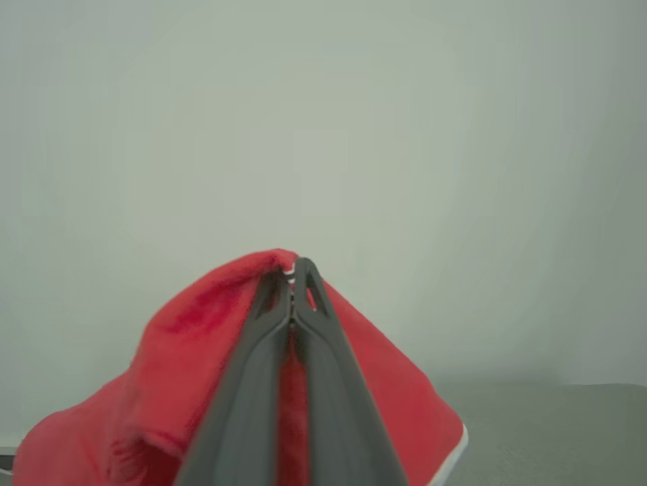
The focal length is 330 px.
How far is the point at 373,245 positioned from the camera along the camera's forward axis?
452 mm

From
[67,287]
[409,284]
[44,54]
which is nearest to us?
[44,54]

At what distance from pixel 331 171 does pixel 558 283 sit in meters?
0.404

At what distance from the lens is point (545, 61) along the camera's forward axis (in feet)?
1.409

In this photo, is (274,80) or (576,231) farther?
(576,231)

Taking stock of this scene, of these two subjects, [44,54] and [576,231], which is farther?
[576,231]

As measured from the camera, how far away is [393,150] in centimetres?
41.9

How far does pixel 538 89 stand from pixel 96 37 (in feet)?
1.674

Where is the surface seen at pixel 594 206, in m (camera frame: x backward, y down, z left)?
(-0.517, -0.052, -0.386)

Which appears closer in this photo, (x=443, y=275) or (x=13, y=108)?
(x=13, y=108)

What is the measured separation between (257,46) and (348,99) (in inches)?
4.52

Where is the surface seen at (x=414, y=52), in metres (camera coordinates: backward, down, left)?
(-0.387, -0.215, -0.102)

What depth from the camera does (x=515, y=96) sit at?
436mm

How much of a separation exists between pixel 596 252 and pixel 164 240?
62.5 centimetres

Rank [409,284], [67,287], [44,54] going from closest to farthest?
[44,54]
[67,287]
[409,284]

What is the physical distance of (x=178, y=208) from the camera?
375 millimetres

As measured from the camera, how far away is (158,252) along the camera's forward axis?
386 millimetres

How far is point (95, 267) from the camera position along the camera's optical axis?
1.209 feet

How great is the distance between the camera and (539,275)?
534mm

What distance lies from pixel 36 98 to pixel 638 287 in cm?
91.2

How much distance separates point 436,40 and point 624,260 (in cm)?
47.2

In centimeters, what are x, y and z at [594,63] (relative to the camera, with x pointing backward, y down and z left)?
(-44.8, -22.6, -34.1)

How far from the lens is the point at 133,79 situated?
0.315m
